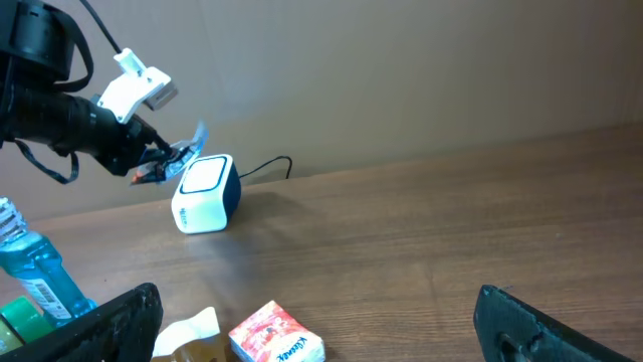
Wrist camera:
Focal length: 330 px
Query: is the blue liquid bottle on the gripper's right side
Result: No.
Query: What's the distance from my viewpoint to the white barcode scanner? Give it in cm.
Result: ~50.3cm.
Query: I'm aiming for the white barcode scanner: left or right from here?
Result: Left.
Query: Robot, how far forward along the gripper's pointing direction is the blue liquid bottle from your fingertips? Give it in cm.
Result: ~17.5cm.
